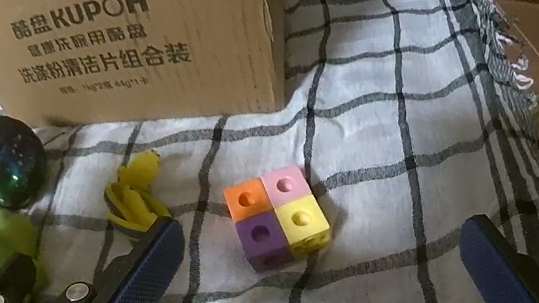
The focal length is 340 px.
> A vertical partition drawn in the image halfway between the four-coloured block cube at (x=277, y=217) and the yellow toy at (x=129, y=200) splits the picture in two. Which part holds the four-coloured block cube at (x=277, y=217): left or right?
Right.
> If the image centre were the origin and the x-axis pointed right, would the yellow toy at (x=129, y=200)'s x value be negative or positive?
Negative.
